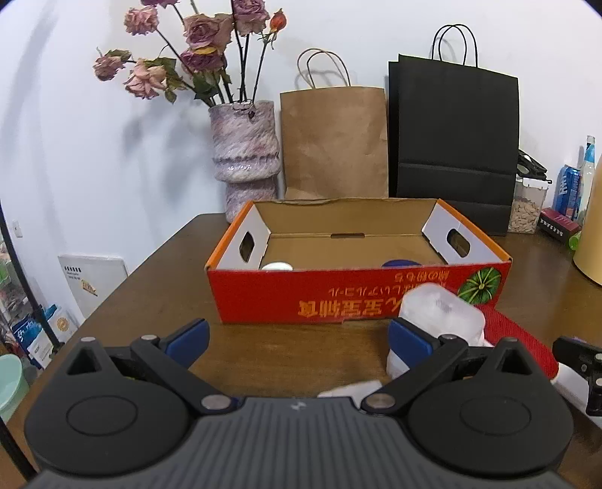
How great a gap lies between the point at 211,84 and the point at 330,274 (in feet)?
1.36

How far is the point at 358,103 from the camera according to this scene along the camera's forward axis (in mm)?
461

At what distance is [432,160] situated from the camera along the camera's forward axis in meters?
0.44

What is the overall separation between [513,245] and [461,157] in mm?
200

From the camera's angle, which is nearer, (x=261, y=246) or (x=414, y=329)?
(x=414, y=329)

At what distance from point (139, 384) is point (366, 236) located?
1.484ft

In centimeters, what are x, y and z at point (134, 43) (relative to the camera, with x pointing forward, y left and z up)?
(47.6, 42.2, 53.2)

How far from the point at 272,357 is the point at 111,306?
0.25 metres

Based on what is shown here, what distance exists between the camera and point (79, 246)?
799 millimetres

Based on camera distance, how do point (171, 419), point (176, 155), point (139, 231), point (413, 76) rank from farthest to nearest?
1. point (139, 231)
2. point (176, 155)
3. point (413, 76)
4. point (171, 419)

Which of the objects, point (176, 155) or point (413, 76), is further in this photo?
point (176, 155)

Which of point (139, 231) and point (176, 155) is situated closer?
point (176, 155)

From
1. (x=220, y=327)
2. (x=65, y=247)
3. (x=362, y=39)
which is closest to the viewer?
(x=220, y=327)

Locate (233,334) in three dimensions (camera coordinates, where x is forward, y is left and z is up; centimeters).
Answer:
(28.0, 7.0, -8.8)

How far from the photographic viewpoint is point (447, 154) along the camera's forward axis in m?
0.43

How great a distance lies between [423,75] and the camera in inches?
15.00

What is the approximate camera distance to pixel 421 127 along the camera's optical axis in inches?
16.54

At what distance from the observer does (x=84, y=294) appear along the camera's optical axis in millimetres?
894

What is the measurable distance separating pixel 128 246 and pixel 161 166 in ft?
0.98

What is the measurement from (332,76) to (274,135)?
0.18 m

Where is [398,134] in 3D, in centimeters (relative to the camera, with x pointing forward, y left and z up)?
(43.5, -17.0, 20.0)

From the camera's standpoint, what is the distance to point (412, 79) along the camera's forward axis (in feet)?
1.27

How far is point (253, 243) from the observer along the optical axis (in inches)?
15.74
